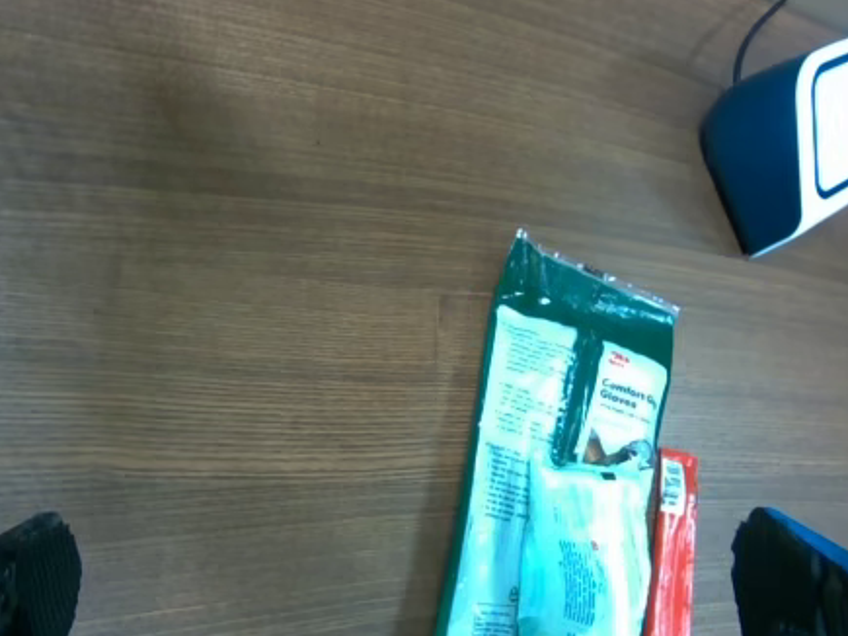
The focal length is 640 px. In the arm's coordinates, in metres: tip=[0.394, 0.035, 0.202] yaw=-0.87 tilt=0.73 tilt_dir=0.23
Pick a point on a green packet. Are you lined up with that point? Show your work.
Green packet: at (537, 603)
Where the gripper would land if it went straight down: (225, 475)
Gap right in the image ~ 0.153 m
Gap up in the image ~ -0.062 m
Image right, in the arm's axes = (cos(yaw), sin(yaw)) = (cos(-0.87), sin(-0.87)) = (0.645, -0.764)
Image up, in the arm's axes = (-sin(yaw), cos(yaw)) = (0.764, 0.645)
Move = gap right * image right + gap up * image up = 0.153 * (0.645, -0.764) + (-0.062) * (0.764, 0.645) = (0.051, -0.157) m
New position = tip + move = (0.394, 0.035) + (0.051, -0.157) = (0.445, -0.122) m
Distance to move = sqrt(0.051**2 + (-0.157)**2) = 0.165 m
Lined up (within 0.02 m)? 0.165 >= 0.02, so no
